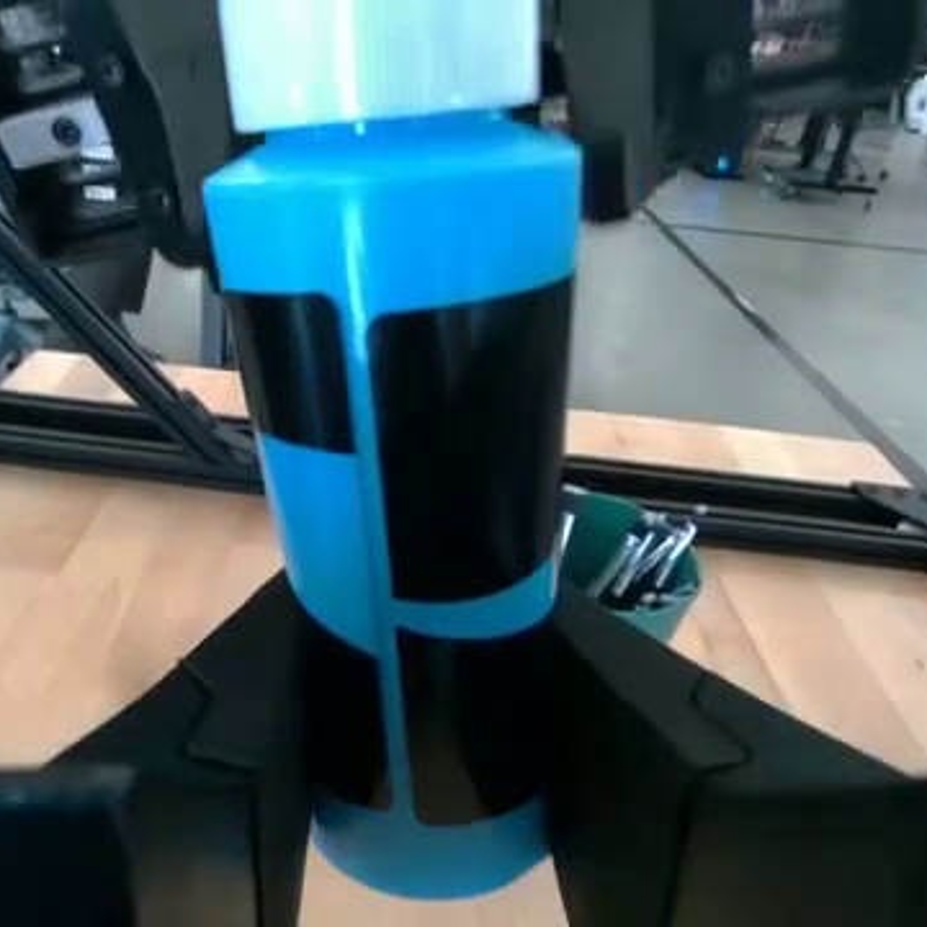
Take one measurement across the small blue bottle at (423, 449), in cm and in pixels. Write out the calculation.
Actual size ≈ 2.9 cm
Edges: (258, 449), (562, 449)
Apparent size = 562 − 258 = 304 px
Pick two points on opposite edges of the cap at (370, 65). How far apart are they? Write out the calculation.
Actual size ≈ 2.6 cm
Edges: (227, 65), (536, 65)
Apparent size = 536 − 227 = 309 px
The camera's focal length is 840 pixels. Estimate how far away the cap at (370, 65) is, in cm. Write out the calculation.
Distance = focal length × actual size ÷ apparent size = 840 × 2.6 ÷ 309 = 7.1 cm
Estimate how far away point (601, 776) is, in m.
0.07
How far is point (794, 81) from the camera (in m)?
0.16
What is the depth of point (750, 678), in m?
0.46
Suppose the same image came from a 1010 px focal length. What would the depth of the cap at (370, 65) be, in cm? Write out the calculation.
Distance = focal length × actual size ÷ apparent size = 1010 × 2.6 ÷ 309 = 8.5 cm
